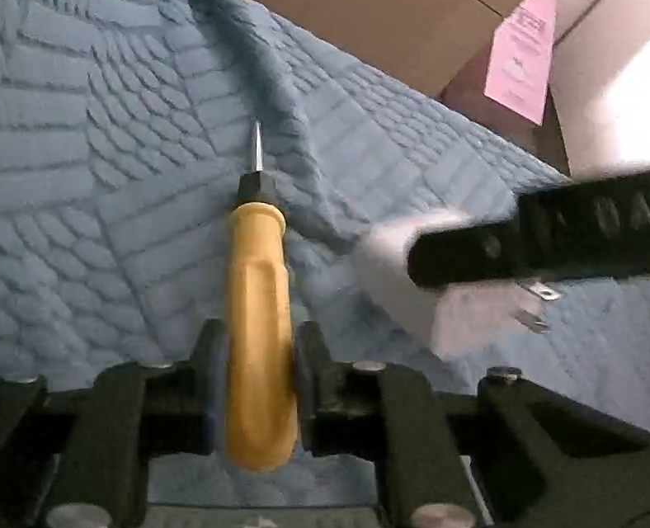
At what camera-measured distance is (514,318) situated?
19.3 centimetres

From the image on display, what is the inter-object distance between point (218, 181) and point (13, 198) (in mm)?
88

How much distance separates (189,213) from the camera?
0.219 m

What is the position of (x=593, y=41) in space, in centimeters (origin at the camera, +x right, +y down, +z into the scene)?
(60.9, -47.2, 121.6)

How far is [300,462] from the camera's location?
19.2 centimetres

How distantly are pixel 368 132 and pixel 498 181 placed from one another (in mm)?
89

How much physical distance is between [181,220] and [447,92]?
101.7cm

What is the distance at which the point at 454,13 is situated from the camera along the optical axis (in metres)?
0.872

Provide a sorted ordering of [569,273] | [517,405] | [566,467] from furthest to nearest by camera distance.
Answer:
1. [569,273]
2. [517,405]
3. [566,467]

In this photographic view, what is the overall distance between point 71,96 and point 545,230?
0.500 ft

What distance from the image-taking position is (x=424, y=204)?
0.293 m

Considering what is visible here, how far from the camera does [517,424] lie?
84 mm

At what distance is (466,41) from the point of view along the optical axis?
2.980 feet

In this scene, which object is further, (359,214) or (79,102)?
(359,214)

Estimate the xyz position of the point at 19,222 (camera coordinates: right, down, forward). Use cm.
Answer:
(-8.9, -1.1, 16.5)

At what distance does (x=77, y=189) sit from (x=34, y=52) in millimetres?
50

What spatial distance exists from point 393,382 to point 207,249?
12.7 cm

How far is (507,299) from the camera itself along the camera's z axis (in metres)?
0.186

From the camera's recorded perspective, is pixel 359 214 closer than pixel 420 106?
Yes

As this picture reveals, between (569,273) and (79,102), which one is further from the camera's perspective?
(79,102)

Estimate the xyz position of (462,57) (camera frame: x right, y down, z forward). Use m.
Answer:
(0.226, -0.325, 0.936)

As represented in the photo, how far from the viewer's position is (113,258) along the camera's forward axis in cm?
19.1

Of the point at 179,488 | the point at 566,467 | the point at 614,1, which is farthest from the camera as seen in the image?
the point at 614,1
